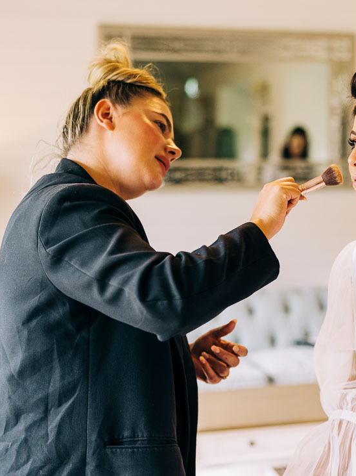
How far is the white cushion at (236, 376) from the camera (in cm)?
344.3
